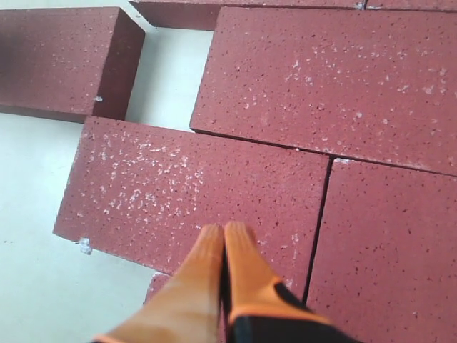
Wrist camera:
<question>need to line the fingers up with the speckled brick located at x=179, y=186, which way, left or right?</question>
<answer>left</answer>
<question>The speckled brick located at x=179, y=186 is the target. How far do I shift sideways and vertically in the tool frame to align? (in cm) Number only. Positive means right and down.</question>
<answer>-3.9, 5.9</answer>
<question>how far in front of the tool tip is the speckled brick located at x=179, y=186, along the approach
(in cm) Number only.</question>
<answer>17.5</answer>
